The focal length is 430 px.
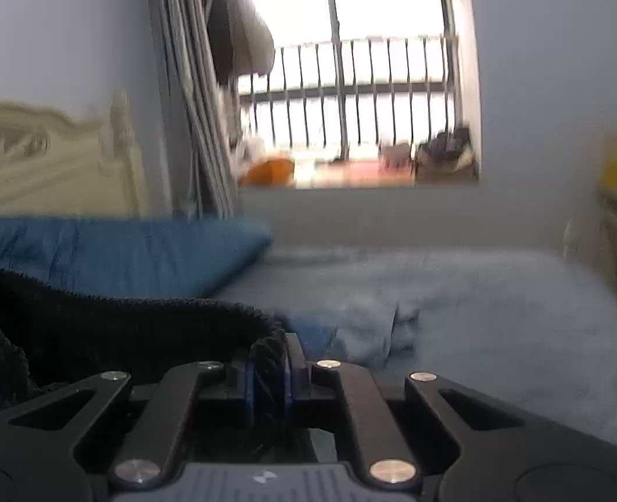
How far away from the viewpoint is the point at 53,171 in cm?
165.6

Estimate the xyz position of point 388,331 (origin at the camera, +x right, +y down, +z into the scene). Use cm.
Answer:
(22.5, 22.3, 118.8)

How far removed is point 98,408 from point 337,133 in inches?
131.29

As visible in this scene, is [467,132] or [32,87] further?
[467,132]

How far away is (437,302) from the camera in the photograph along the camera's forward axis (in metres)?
1.470

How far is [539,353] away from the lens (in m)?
1.121

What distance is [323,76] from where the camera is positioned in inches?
123.82

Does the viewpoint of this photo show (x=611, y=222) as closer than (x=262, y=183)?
Yes

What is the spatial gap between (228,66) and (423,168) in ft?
4.848

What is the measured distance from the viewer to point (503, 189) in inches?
92.04

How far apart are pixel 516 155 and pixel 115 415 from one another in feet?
8.413

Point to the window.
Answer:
(350, 73)

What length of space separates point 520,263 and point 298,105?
7.168ft

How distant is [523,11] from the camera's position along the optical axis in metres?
1.959

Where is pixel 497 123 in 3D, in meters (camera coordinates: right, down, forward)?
(1.082, -0.712, 2.229)

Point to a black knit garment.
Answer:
(117, 323)

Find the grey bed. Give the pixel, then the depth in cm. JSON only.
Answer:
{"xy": [460, 300], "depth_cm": 147.1}

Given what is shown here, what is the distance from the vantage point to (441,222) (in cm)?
251.1

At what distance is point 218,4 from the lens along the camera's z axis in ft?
8.597

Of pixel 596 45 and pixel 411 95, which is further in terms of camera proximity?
pixel 411 95
